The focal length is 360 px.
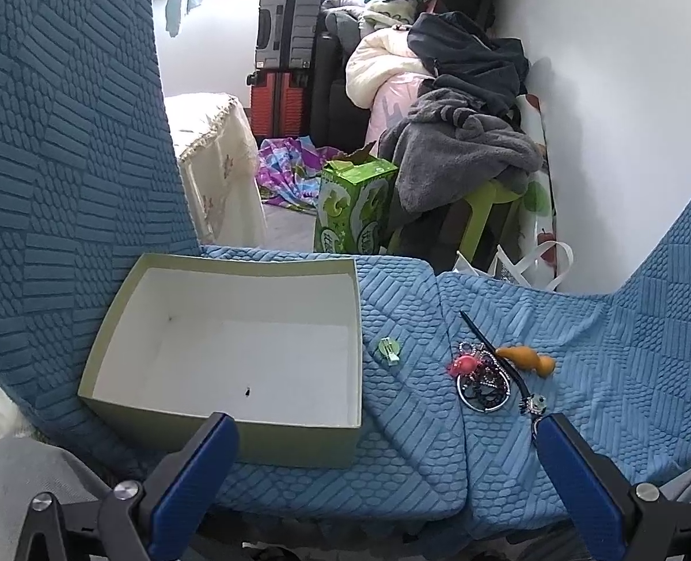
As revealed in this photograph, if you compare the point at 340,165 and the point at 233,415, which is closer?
the point at 233,415

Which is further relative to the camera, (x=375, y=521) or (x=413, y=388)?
(x=413, y=388)

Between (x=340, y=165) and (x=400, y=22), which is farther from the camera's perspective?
(x=400, y=22)

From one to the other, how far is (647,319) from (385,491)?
50.9 cm

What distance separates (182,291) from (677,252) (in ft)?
2.355

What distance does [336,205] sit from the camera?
88.7 cm

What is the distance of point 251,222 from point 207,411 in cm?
65.6

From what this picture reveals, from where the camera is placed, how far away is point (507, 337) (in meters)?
0.429

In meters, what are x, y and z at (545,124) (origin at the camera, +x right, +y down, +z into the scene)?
(0.588, -0.496, 0.884)

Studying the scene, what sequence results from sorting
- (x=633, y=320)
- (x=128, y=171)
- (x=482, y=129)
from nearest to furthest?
(x=128, y=171)
(x=633, y=320)
(x=482, y=129)

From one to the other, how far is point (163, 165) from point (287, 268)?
0.214 m

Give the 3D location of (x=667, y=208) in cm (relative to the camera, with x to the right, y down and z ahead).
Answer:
(60.5, -16.1, 45.8)

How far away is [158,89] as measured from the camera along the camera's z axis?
33.2cm

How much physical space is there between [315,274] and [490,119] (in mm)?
640

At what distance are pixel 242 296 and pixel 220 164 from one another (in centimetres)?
41.0

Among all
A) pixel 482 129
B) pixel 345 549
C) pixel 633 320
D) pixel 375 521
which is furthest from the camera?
pixel 482 129

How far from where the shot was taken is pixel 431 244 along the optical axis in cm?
109.8

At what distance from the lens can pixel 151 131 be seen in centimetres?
34.1

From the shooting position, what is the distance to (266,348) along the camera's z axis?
0.396m

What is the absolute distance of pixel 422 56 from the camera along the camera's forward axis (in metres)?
0.911

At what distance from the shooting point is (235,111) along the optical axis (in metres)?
0.717

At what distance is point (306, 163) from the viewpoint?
1440 millimetres

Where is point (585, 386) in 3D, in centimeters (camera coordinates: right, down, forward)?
(33.2, 14.3, 39.4)
